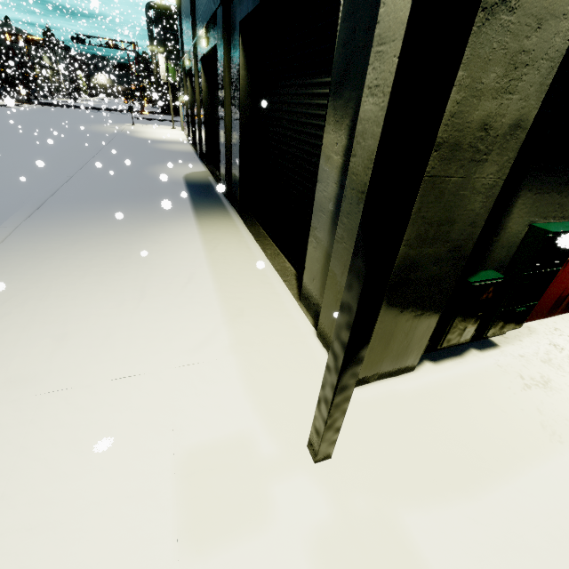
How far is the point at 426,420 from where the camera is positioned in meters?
3.08

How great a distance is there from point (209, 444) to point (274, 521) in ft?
2.75

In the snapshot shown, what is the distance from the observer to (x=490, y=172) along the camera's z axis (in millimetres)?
2330

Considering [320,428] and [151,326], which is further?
[151,326]

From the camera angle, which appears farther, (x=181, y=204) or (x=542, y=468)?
(x=181, y=204)

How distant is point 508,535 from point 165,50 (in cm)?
3569

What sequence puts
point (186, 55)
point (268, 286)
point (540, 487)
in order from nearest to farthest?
point (540, 487) → point (268, 286) → point (186, 55)

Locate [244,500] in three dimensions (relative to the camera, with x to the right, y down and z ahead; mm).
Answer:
(-321, 1757, 2309)

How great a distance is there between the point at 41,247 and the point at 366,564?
698cm

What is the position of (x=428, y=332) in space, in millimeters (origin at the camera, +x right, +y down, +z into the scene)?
(1658, 549, 3285)

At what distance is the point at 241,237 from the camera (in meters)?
6.88

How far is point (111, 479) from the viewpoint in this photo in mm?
2342

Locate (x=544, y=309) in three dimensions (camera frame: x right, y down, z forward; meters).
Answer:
(4.42, 0.43, 4.83)

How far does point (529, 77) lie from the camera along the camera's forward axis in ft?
6.53

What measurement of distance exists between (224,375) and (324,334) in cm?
140

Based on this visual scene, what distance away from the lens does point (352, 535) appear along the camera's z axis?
2.18 meters

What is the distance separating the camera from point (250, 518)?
2207 mm

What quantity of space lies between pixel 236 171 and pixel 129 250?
432cm

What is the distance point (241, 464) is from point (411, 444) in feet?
5.49

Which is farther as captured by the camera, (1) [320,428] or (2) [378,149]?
(1) [320,428]

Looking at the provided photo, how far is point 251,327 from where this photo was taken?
4117 mm

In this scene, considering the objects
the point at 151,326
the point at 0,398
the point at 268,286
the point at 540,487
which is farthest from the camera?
the point at 268,286

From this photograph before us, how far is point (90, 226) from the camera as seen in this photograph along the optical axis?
262 inches
